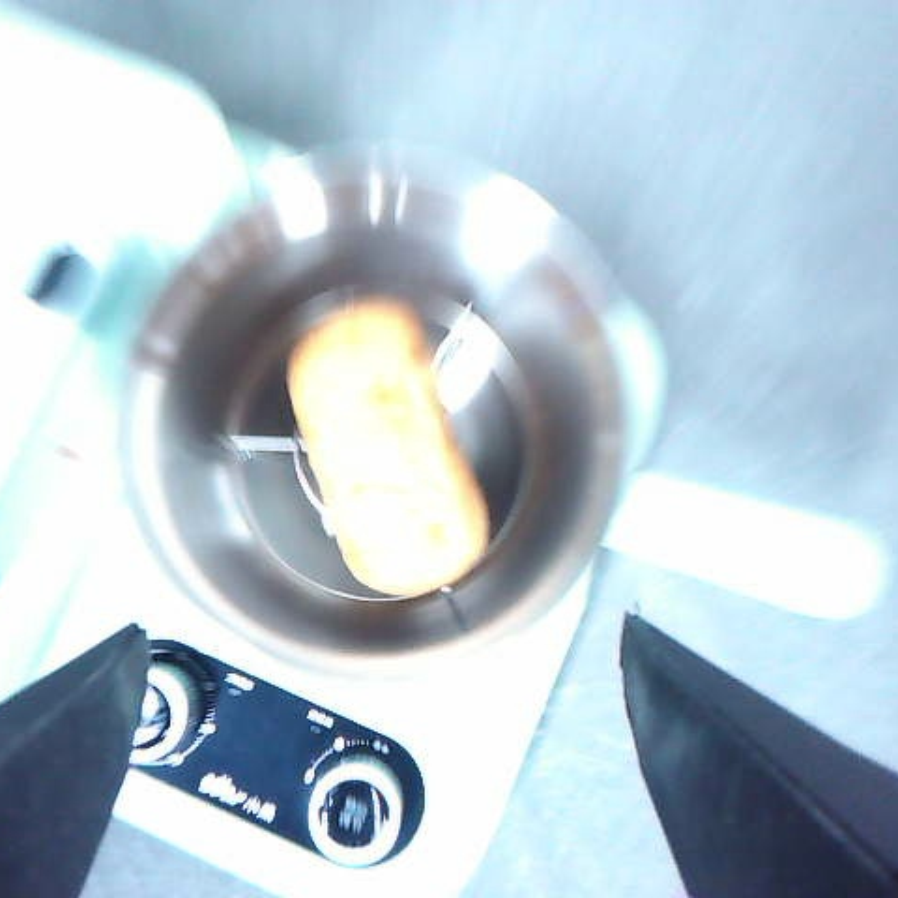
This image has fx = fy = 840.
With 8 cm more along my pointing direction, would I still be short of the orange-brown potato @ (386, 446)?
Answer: yes
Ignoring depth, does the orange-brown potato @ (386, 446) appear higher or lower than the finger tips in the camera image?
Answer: higher
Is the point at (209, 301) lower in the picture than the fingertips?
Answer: no
